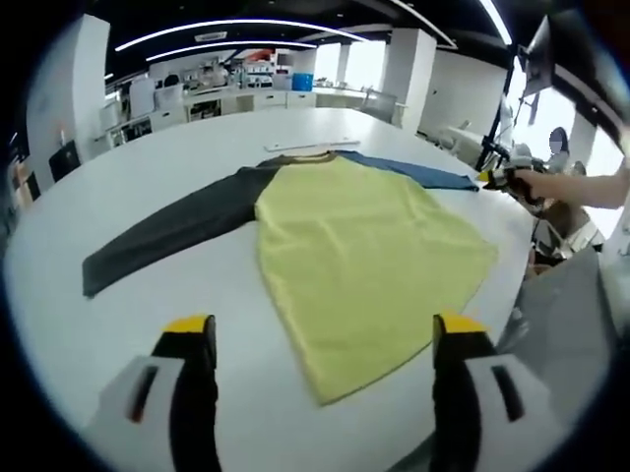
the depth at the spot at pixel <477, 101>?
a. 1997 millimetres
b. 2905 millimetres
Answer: b
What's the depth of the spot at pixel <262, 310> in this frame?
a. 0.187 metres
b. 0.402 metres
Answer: a
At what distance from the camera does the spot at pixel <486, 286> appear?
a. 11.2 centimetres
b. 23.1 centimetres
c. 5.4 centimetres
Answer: b
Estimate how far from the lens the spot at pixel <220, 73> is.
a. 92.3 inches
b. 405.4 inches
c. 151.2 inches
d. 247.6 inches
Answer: c
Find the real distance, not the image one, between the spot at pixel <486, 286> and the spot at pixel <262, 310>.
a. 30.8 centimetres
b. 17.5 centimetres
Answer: a
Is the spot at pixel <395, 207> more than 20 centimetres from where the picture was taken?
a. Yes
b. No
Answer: a
